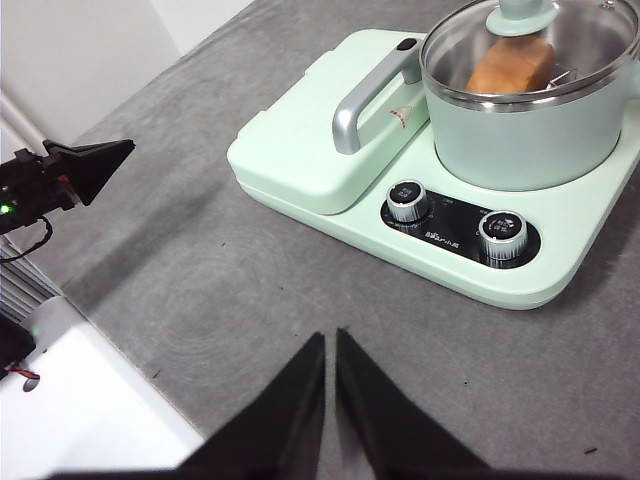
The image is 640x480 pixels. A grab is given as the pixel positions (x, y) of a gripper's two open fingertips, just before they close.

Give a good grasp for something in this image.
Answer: [[464, 240], [544, 237]]

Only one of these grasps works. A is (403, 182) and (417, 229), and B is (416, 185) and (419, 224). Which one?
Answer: A

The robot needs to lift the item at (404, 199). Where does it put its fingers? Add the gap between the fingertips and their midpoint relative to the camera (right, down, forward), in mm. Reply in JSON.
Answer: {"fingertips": [[397, 176], [420, 239]], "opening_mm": 80, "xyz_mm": [70, -29, 392]}

